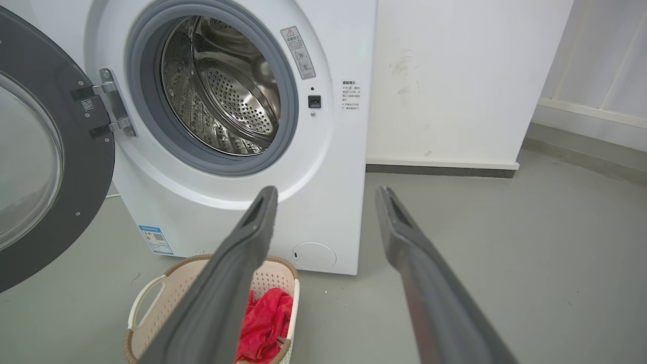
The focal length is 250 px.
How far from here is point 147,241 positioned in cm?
72.3

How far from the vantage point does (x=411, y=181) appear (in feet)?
3.603

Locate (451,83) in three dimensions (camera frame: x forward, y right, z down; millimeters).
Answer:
(919, 483, -361)

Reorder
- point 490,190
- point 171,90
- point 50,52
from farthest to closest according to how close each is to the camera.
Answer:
point 490,190 > point 171,90 > point 50,52

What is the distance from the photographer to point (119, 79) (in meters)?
0.486

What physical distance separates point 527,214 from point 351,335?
2.574 ft

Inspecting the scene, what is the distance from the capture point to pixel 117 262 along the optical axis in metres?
0.775

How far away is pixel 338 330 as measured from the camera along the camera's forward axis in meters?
0.586

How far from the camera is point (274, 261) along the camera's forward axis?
0.573 meters

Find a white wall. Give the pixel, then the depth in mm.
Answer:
[454,76], 904 mm

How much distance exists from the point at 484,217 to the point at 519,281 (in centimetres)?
26.9

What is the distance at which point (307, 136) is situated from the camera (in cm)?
48.9

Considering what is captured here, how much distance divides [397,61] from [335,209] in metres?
0.659

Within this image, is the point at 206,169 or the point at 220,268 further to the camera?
the point at 206,169

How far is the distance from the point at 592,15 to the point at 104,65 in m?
1.886

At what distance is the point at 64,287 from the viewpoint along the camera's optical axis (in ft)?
2.287

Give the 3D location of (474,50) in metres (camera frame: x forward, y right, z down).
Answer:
(0.851, 0.535, -0.454)

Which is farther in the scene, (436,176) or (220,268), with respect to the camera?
(436,176)
